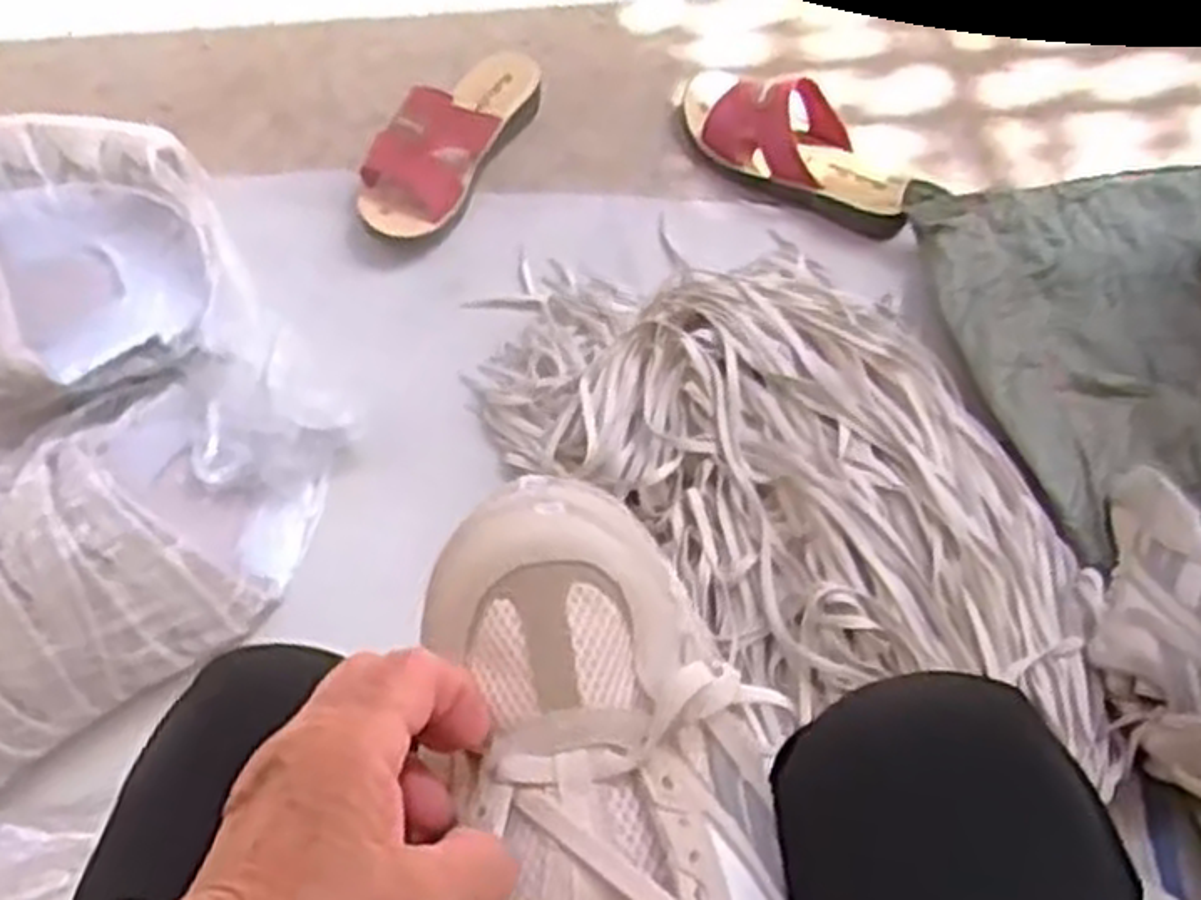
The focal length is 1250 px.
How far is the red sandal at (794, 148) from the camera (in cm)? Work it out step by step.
Endpoints: (681, 88), (907, 188)
Physical span ~ 21.6 cm
Apparent span = sqrt((907 - 681)**2 + (188 - 88)**2) = 247 px
Distance from the camera = focal length * physical span / apparent span = 1250 * 21.6 / 247 = 109.3 cm
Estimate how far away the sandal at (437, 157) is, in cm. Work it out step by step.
Endpoints: (513, 51), (379, 234)
Physical span ~ 19.8 cm
Apparent span = sqrt((513 - 379)**2 + (234 - 51)**2) = 227 px
Distance from the camera = focal length * physical span / apparent span = 1250 * 19.8 / 227 = 109.0 cm
